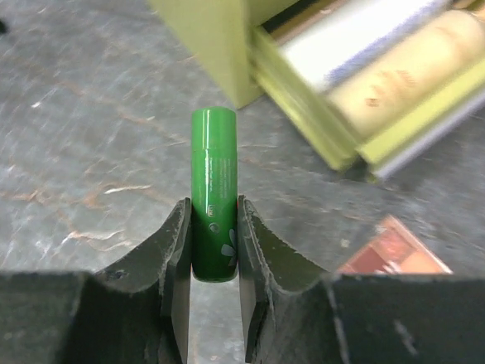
**What is the longest measurement of the green tube near (x=213, y=143)?**
6.5 cm

**width check, the green tube near (x=213, y=143) vs 3 cm: is it wider
Write 1 for yes and 0 for no.**
0

**Please tell me the depth of the green tube near (x=213, y=143) as seen from the camera.**
13.6 cm

